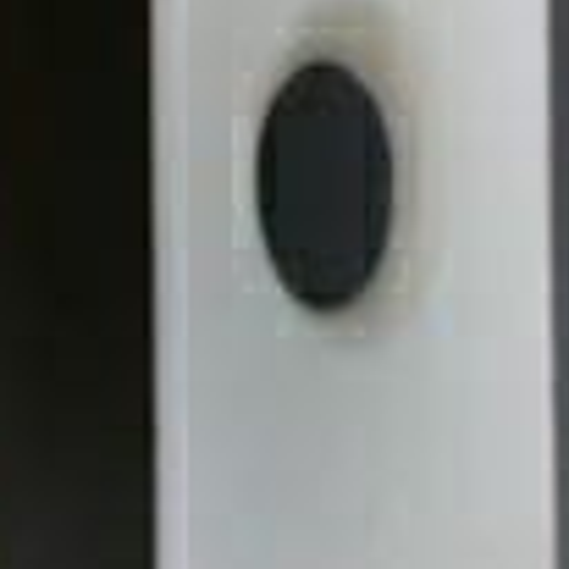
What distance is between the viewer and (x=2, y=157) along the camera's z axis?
0.404 feet

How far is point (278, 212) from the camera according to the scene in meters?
0.128

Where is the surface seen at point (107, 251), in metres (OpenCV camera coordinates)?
(-0.026, -0.003, 0.126)

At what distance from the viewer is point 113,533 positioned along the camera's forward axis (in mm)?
132

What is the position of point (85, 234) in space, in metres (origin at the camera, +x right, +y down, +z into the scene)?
(-0.029, -0.004, 0.125)

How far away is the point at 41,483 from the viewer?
0.130 meters

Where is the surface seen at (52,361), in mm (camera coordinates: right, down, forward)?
(-34, 6, 128)

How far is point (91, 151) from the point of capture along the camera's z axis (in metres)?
0.124

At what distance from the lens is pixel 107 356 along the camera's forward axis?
0.421 ft

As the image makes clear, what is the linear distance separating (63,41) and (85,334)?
0.079 feet

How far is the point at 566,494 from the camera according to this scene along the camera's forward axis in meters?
0.136

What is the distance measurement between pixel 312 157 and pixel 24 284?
0.043 meters

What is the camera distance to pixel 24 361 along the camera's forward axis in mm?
127

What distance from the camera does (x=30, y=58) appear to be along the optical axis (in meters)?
0.121
